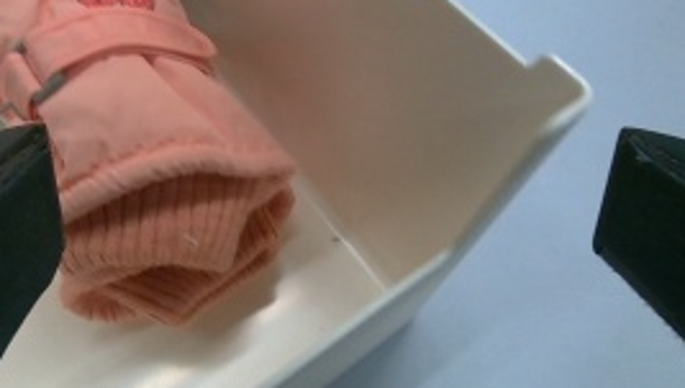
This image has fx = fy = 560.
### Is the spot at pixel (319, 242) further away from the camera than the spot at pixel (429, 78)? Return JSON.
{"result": true}

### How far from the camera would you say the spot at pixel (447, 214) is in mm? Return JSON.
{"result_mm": 192}

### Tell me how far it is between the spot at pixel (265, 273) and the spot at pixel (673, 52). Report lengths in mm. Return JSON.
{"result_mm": 278}

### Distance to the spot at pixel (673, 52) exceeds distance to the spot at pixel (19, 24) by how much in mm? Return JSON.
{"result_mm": 174}

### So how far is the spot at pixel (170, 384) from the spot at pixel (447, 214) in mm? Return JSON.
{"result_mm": 123}

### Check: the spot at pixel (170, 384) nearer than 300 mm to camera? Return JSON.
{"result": true}

